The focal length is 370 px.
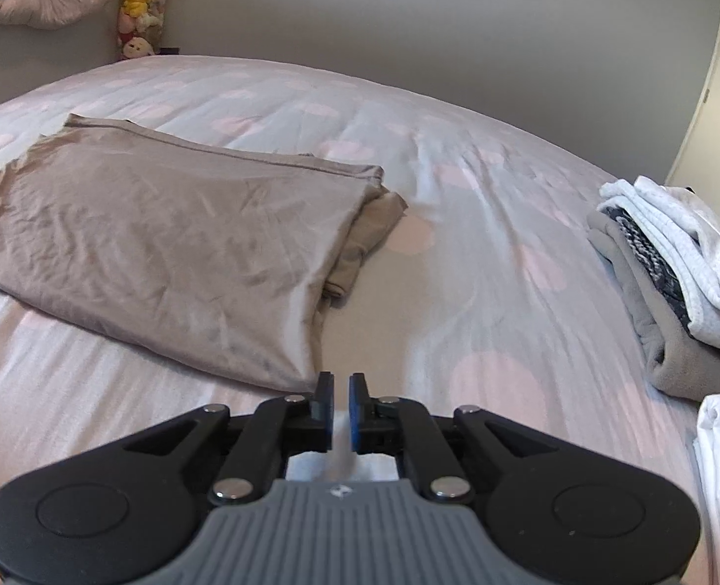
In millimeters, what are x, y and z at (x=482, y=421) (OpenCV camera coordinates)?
(31, 33, 86)

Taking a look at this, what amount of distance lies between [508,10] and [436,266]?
1.813m

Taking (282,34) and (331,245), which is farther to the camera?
(282,34)

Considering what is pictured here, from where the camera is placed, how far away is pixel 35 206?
9.04 inches

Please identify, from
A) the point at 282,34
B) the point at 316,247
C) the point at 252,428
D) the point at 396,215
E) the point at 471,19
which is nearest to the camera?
the point at 252,428

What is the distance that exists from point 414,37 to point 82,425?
1917 mm

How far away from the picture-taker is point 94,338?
174mm

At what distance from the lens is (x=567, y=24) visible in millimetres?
1261

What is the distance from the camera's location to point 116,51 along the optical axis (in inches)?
57.14

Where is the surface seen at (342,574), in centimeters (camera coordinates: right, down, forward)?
(-0.2, 3.8, 3.9)

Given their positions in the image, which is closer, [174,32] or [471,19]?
[471,19]

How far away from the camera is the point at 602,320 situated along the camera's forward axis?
0.310m

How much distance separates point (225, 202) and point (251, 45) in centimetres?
186.3

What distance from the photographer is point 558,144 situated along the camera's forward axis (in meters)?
1.638

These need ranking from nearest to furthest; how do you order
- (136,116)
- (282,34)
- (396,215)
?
(396,215) → (136,116) → (282,34)

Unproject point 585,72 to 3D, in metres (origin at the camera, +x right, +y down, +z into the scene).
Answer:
(1.182, -1.130, 1.388)

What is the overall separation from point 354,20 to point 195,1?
0.937m

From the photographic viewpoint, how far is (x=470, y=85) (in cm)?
156.3

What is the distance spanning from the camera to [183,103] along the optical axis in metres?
0.487

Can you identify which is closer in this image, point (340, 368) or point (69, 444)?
point (69, 444)

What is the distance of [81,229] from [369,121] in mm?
495

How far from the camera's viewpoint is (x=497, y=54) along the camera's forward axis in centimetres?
144.8

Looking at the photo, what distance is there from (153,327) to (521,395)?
9.12 inches
